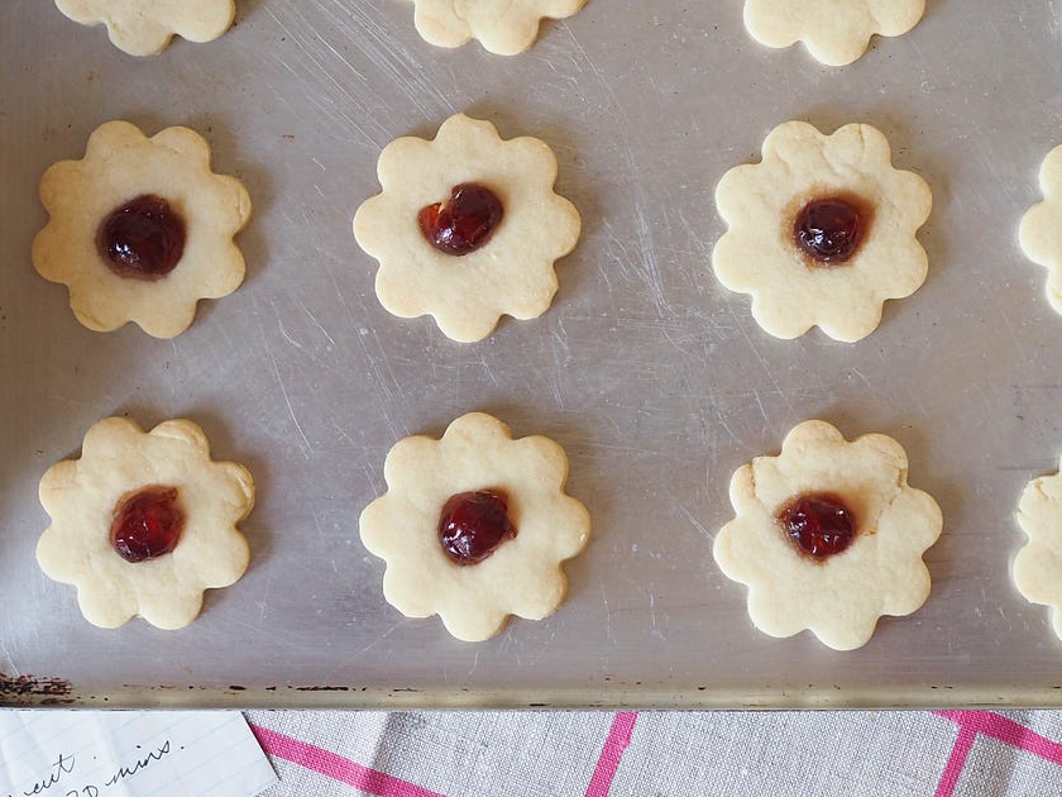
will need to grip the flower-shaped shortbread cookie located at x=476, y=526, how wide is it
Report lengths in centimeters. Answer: ~6.2cm.
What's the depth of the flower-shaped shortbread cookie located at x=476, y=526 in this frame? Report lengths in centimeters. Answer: ~41.9cm.
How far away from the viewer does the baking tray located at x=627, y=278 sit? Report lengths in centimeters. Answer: ~43.7cm.
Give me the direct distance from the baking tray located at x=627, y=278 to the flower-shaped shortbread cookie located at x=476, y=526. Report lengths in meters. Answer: ~0.079m.
